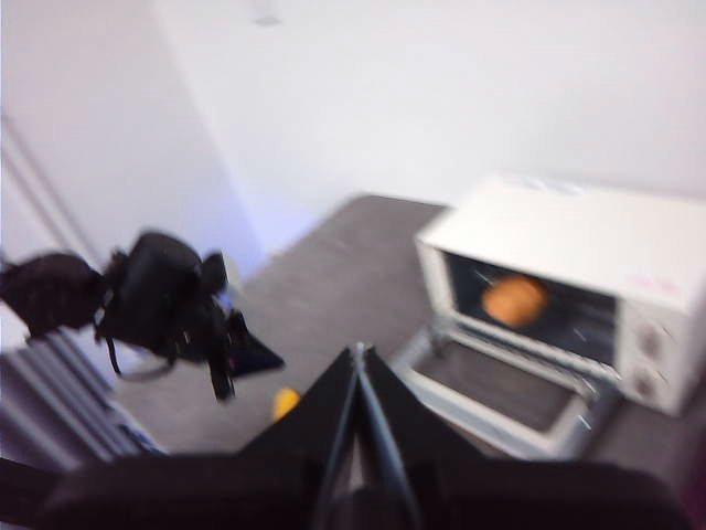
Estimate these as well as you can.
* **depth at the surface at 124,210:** 1.538m
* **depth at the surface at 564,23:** 0.772m
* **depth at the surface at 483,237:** 0.684m
